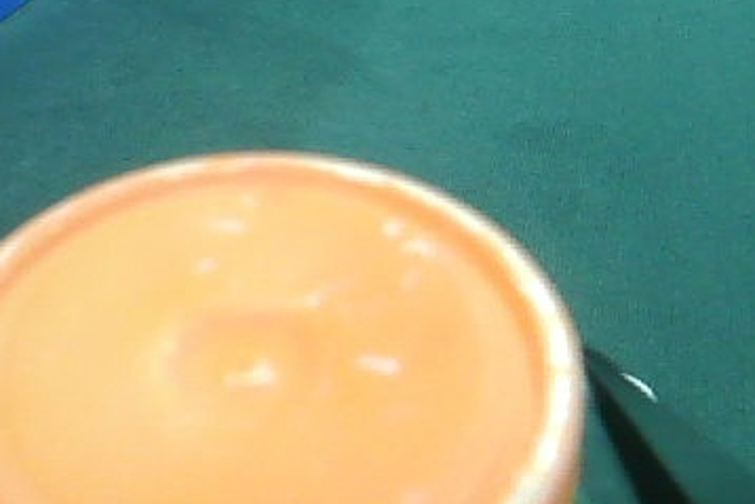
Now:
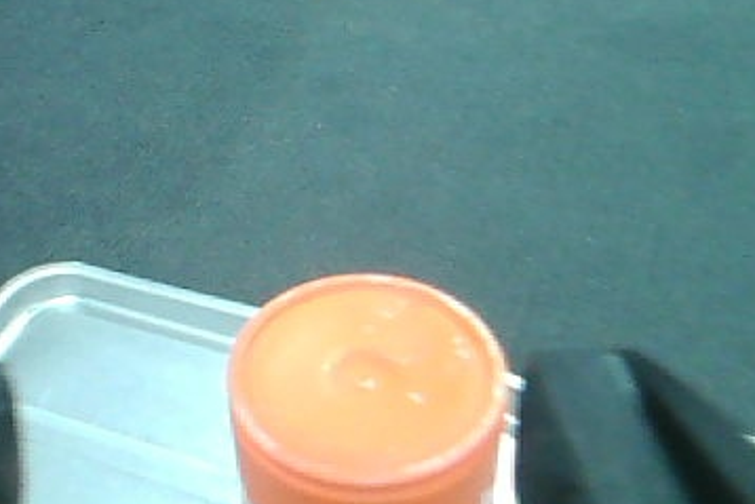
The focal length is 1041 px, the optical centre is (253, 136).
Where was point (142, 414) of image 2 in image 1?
hidden
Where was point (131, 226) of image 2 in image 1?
hidden
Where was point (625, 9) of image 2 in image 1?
[515, 114]
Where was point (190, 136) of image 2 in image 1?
hidden
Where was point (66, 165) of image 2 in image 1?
hidden
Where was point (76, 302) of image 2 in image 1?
hidden
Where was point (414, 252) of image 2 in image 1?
hidden
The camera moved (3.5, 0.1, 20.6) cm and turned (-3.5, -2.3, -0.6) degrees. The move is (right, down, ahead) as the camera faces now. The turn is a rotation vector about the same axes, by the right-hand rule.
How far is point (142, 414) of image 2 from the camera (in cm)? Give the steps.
In image 1: hidden, so can't triangulate
Depth by eye ≈ 26.5 cm
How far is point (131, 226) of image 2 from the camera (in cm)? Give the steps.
In image 1: hidden, so can't triangulate
Depth by eye ≈ 33.0 cm
